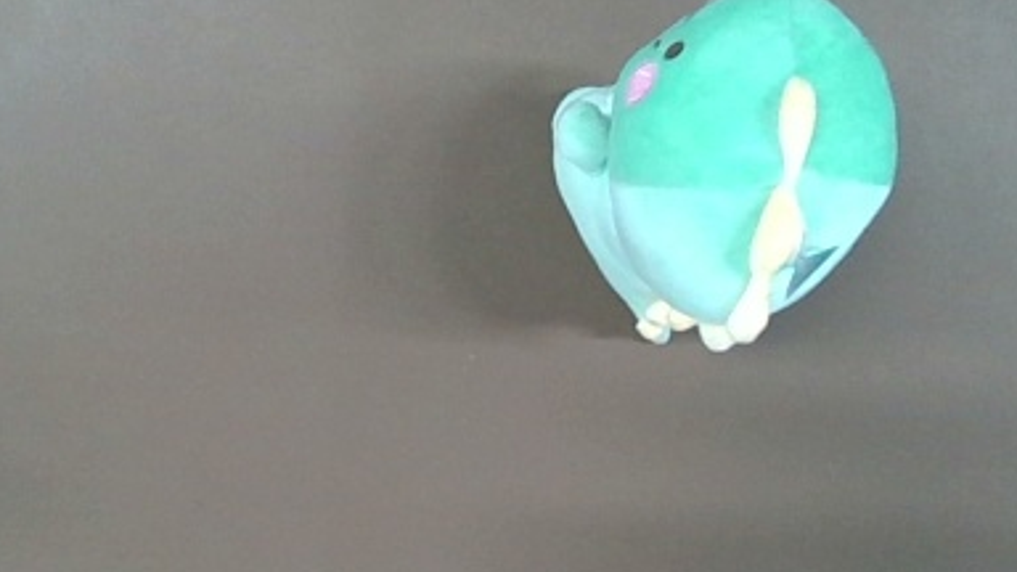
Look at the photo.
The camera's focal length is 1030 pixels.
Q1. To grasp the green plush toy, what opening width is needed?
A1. It's about 4.2 inches across.

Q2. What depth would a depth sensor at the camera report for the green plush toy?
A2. Depth: 14.1 inches.

